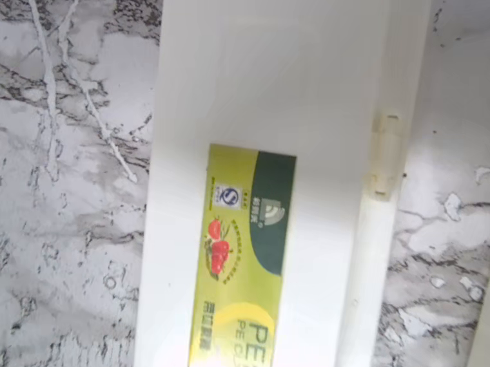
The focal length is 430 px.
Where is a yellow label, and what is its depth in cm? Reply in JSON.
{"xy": [242, 237], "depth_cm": 13.9}
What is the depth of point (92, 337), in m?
0.201
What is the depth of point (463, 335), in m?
0.172
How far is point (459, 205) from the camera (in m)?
0.168
